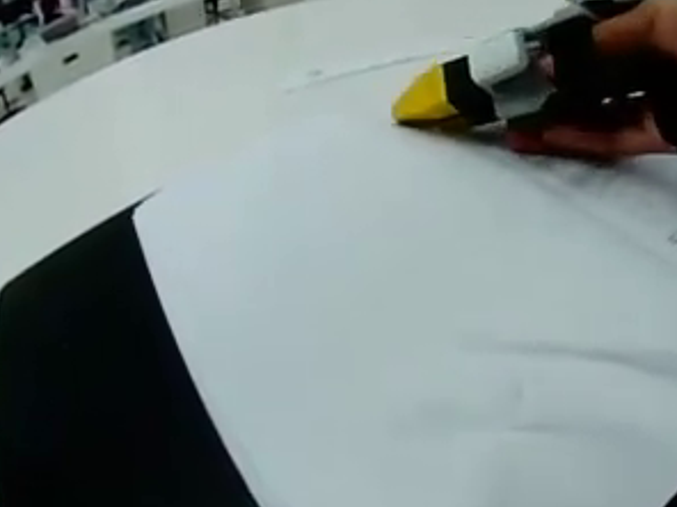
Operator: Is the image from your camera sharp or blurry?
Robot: Blurry
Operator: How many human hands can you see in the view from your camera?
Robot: One
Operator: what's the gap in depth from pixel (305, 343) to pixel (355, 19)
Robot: 513 mm
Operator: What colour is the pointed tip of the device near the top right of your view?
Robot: Yellow
